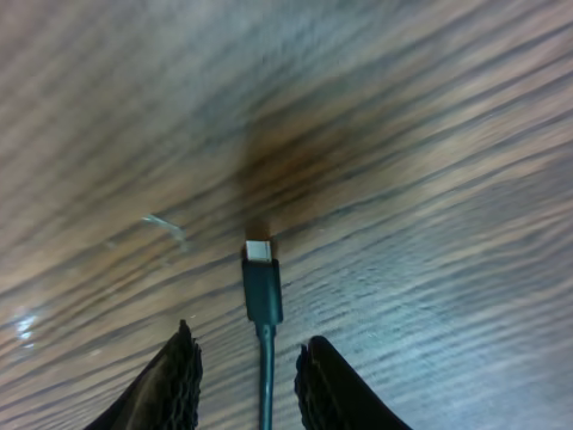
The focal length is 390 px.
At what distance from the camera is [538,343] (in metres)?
0.132

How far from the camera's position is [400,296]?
12.8 cm

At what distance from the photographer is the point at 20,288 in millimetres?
130

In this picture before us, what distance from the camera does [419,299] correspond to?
128 millimetres

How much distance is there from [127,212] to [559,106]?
131 millimetres

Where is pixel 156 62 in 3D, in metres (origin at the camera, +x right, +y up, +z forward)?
(-0.038, 0.044, 0.110)

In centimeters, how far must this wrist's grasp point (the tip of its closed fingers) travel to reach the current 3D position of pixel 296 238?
4.1

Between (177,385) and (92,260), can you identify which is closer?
(177,385)

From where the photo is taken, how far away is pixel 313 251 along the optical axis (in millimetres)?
125

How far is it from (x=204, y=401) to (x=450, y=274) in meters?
0.097

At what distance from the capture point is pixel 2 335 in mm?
136

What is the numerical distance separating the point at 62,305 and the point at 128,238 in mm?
37

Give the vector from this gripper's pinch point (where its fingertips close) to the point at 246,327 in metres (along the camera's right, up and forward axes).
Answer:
(-0.007, -0.004, 0.038)

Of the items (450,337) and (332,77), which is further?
(450,337)

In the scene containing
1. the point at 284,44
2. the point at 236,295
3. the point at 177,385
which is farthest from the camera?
the point at 236,295

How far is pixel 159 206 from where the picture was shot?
0.121m

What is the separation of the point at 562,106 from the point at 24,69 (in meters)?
0.156

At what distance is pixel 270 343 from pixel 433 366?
0.056 m

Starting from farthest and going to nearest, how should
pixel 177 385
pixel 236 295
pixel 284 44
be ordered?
pixel 236 295 → pixel 284 44 → pixel 177 385

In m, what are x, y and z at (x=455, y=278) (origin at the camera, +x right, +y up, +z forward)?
(0.053, -0.020, 0.126)

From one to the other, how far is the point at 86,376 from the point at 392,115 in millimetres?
140

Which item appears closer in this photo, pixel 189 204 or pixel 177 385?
pixel 177 385

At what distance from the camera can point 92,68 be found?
11.1 cm

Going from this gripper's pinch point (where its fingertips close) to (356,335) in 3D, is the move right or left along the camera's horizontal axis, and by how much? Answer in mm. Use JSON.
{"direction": "right", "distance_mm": 30}

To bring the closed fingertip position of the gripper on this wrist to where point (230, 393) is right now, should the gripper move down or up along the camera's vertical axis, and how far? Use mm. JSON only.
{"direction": "down", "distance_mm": 31}

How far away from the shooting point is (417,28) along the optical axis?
10.7cm

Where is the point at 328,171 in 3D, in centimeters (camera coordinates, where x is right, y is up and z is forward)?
(1.2, 1.3, 11.8)
